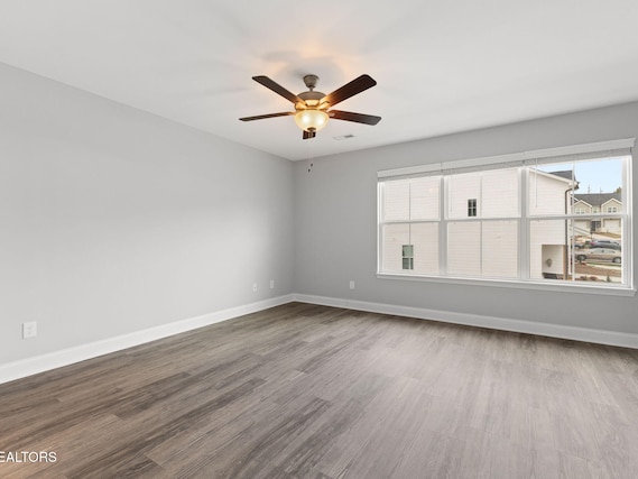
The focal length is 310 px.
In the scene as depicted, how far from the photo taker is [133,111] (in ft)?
11.7

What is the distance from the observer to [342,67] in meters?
2.77

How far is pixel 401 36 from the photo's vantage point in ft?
7.75

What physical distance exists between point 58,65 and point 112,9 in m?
1.14

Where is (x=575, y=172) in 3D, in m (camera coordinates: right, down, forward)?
(3.20, -0.84, 3.87)

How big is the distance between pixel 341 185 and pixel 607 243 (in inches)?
145

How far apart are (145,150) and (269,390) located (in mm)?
3106

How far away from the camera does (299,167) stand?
19.7 feet

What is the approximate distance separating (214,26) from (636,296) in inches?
198

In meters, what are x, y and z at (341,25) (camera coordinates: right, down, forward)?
(0.16, -1.55, 2.23)

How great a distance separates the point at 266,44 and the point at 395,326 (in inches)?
144

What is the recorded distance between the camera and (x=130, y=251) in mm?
3541

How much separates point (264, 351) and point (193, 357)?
29.0 inches

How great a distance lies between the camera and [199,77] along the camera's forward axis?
9.62ft

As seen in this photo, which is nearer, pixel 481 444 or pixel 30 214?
pixel 481 444

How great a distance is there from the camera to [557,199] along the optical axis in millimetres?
3979

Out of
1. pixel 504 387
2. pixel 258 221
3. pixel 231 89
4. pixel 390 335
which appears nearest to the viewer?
pixel 504 387

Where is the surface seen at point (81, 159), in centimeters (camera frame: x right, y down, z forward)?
(-246, -82, 313)

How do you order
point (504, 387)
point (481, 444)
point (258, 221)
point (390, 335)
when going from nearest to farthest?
point (481, 444)
point (504, 387)
point (390, 335)
point (258, 221)

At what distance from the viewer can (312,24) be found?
2207 mm

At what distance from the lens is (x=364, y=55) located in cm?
259

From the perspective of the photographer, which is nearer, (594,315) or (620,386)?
(620,386)
